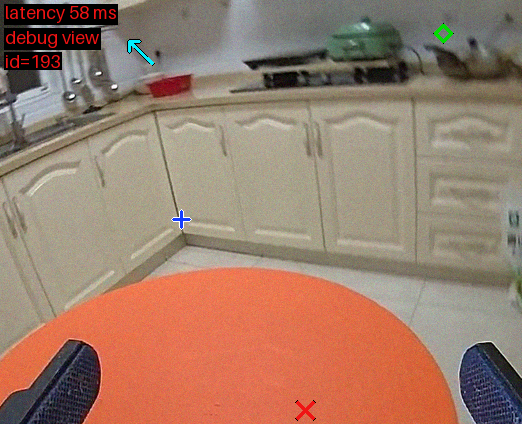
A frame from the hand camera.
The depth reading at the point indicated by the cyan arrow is 2.45 m.
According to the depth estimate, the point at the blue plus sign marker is 2.19 m from the camera.
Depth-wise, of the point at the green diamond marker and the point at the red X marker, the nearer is the point at the red X marker.
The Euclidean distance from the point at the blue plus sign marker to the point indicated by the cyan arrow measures 1.20 m.
